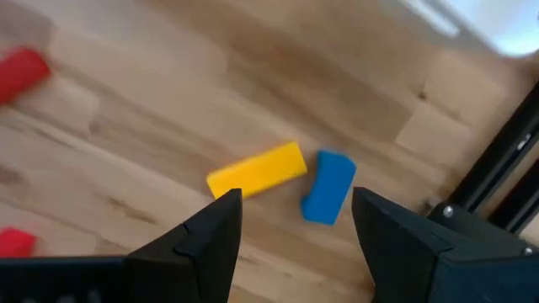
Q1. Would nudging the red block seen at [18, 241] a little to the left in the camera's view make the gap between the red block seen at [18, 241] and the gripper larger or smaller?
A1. larger

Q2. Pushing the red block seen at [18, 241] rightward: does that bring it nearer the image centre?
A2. yes

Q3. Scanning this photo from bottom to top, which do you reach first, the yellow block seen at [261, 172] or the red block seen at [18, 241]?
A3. the red block

